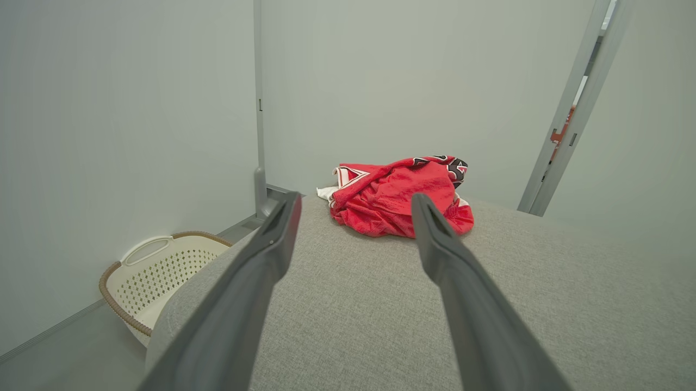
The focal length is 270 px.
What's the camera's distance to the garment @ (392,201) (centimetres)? 37.2 centimetres.
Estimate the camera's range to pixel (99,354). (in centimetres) 57.1 centimetres.
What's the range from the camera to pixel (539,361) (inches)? 2.0 inches.
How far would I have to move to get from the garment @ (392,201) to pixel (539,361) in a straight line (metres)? 0.324 metres.
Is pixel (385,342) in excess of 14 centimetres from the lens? Yes.
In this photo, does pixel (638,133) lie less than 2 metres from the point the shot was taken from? Yes.
